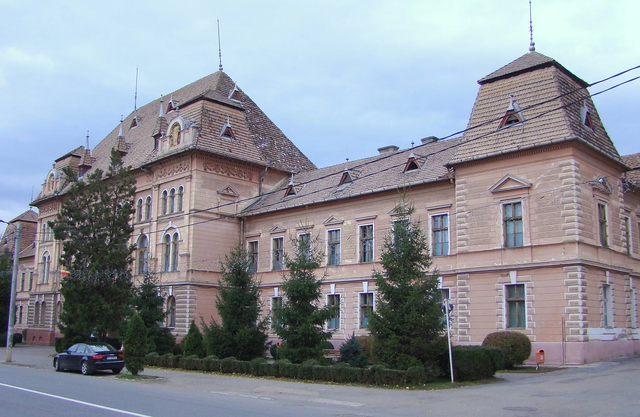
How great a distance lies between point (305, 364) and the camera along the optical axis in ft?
73.1

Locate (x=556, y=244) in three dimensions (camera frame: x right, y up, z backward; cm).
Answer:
(1046, -158, -2558)

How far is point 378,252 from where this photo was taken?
112ft

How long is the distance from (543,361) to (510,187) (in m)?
8.11

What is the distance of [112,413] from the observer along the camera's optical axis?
12.8 m

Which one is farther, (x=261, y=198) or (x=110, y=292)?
(x=261, y=198)

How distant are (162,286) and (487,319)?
23054 millimetres

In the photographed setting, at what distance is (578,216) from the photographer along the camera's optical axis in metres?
25.4

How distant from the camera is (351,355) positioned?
24.9m

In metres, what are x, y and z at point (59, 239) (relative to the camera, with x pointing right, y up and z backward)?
(-16.39, -1.92, -36.28)

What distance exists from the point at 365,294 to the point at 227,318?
33.9ft

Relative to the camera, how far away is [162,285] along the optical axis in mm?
40469

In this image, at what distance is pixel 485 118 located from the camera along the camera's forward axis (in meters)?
29.7

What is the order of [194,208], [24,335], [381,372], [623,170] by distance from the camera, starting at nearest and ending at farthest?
[381,372]
[623,170]
[194,208]
[24,335]

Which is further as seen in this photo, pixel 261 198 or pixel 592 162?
pixel 261 198

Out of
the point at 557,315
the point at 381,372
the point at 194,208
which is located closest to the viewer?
the point at 381,372

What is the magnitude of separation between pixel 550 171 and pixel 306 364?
552 inches

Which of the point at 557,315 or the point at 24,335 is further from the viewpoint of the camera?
the point at 24,335

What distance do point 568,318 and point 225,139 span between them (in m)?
26.9

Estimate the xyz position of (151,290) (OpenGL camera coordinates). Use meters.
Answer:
(-9.36, -4.56, -32.12)

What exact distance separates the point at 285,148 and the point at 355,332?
768 inches

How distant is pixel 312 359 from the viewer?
75.7 ft

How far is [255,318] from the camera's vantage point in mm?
26938
